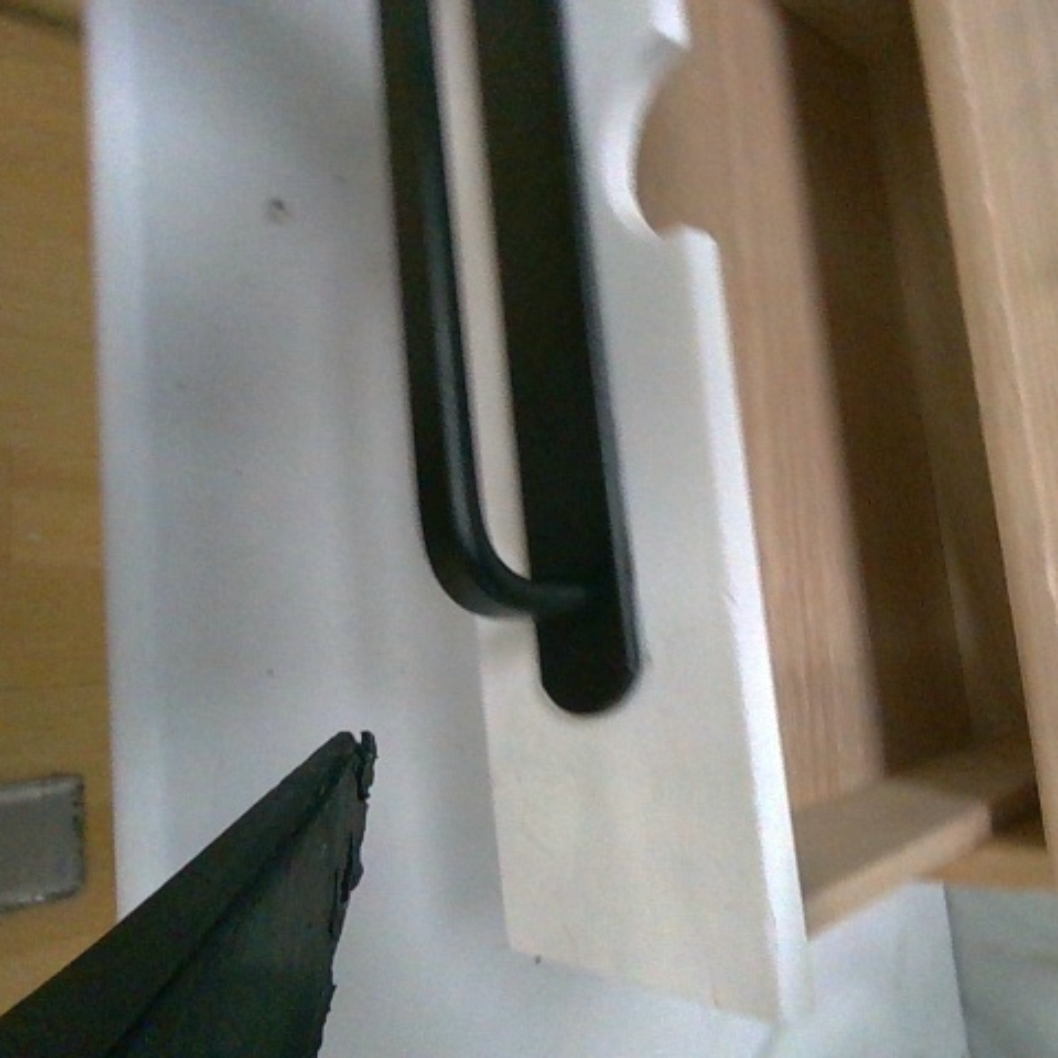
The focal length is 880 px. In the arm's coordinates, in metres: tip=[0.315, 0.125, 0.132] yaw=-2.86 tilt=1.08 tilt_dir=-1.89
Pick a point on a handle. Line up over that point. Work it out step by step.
Handle: pixel (578, 596)
Where the gripper would land: (63, 765)
Offset right in the picture ≈ 0.033 m
Offset up in the picture ≈ 0.030 m
Picture right, in the arm's axes = (cos(yaw), sin(yaw)) = (cos(-2.86), sin(-2.86)) = (-0.961, -0.278)
Picture up, in the arm's axes = (-sin(yaw), cos(yaw)) = (0.278, -0.961)
Move = offset right × picture right + offset up × picture up = 0.033 × (-0.961, -0.278) + 0.030 × (0.278, -0.961) = (-0.023, -0.038) m
Target = tip + move = (0.315, 0.125) + (-0.023, -0.038) = (0.292, 0.087) m
Length of the move = √((-0.023)² + (-0.038)²) = 0.044 m
Lined up already (within 0.02 m)? 0.044 ≥ 0.02, so no
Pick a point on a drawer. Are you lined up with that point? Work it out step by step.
Drawer: pixel (920, 501)
Where the gripper would land: (63, 765)
Offset right in the picture ≈ 0.248 m
Offset up in the picture ≈ 0.112 m
Picture right, in the arm's axes = (cos(yaw), sin(yaw)) = (cos(-2.86), sin(-2.86)) = (-0.961, -0.278)
Picture up, in the arm's axes = (-sin(yaw), cos(yaw)) = (0.278, -0.961)
Move = offset right × picture right + offset up × picture up = 0.248 × (-0.961, -0.278) + 0.112 × (0.278, -0.961) = (-0.207, -0.177) m
Target = tip + move = (0.315, 0.125) + (-0.207, -0.177) = (0.108, -0.052) m
Length of the move = √((-0.207)² + (-0.177)²) = 0.272 m
Lined up (within 0.02 m)? 0.272 ≥ 0.02, so no
